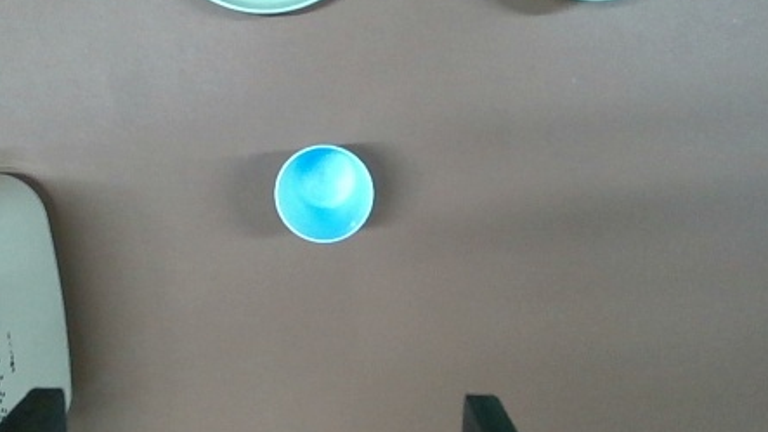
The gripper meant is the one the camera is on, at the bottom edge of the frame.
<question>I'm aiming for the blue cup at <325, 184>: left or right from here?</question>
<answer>Right.</answer>
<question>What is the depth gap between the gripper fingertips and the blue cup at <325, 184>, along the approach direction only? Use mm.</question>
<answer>430 mm.</answer>
